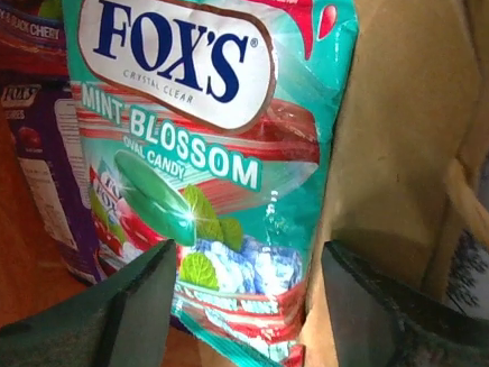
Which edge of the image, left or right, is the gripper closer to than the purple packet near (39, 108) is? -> Right
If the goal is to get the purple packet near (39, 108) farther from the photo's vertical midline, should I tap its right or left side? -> Right
